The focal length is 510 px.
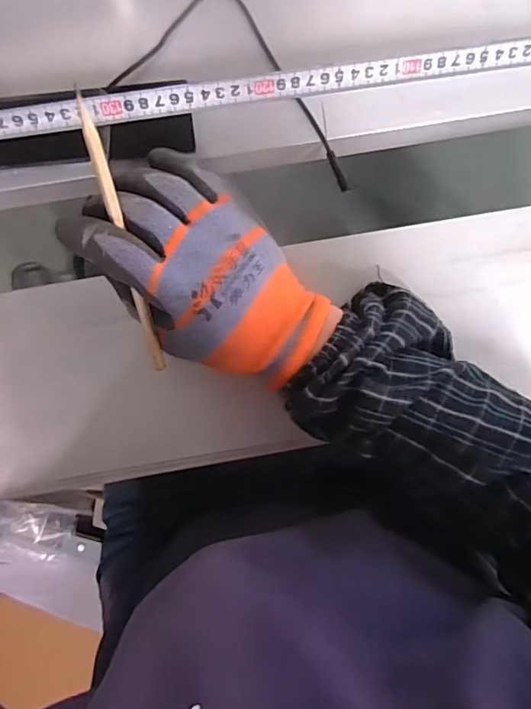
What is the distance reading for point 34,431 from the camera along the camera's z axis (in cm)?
37.7

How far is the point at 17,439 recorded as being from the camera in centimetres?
37.6

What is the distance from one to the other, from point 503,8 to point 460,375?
257mm

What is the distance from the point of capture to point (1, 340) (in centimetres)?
37.0

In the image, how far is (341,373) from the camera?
0.308 meters

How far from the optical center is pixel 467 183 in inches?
36.75

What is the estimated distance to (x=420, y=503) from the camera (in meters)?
0.338

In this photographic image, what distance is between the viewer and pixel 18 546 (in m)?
0.886

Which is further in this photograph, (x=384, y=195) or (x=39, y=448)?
(x=384, y=195)

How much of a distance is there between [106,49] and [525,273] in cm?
35.3

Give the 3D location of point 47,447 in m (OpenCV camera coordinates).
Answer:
(-0.161, 0.069, 0.377)

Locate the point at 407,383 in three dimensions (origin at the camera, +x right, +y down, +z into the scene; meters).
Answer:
(0.088, 0.018, 0.315)

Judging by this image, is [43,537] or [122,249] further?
[43,537]

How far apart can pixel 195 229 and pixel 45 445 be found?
0.204 m

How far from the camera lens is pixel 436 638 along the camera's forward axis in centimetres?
25.2

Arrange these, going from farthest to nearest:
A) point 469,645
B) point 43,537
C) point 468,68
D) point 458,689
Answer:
point 43,537, point 468,68, point 469,645, point 458,689

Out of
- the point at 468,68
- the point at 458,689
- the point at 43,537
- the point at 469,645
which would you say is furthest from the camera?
the point at 43,537

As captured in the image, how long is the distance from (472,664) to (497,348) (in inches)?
8.83

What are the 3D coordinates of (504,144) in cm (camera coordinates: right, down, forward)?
(41.8, -36.8, 89.2)

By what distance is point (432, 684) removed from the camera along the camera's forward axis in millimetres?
226

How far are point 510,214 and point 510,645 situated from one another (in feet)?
0.931

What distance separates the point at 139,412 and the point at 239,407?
76 mm
